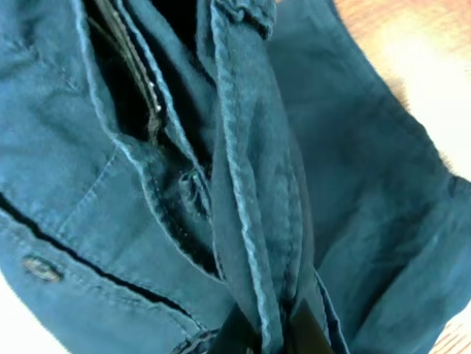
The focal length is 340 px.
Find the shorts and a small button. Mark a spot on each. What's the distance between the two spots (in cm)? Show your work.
Shorts: pixel (150, 155), depth: about 21.8 cm
Small button: pixel (42, 269), depth: about 20.7 cm
Gap in the image plane: about 9.7 cm
Depth gap = 21.8 - 20.7 = 1.1 cm
Straight-line distance = sqrt(gap in the image plane^2 + depth gap^2) = sqrt(9.7^2 + 1.1^2) = 9.8 cm
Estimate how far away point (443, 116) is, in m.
0.27
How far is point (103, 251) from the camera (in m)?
0.21
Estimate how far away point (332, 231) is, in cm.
24.4
